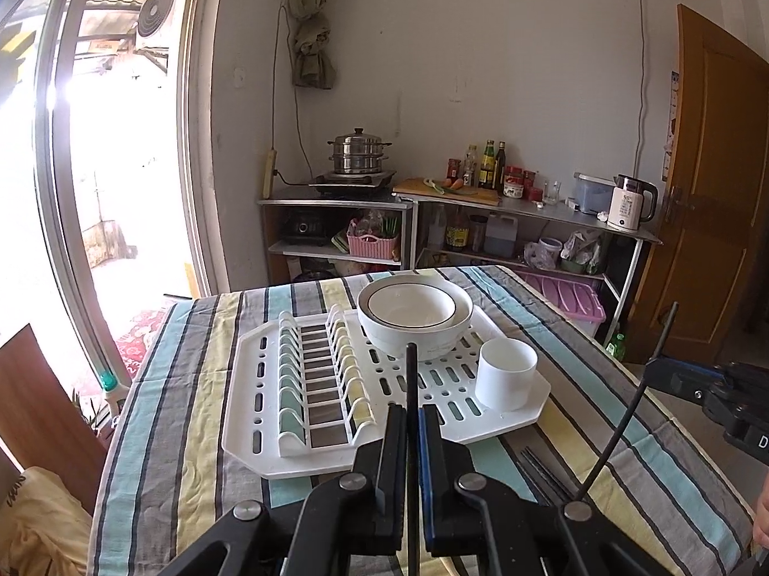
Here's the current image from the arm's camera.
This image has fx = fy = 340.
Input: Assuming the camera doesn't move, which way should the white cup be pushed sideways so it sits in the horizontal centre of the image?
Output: Left
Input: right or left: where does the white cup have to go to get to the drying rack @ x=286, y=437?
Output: Left
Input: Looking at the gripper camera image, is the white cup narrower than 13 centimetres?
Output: Yes
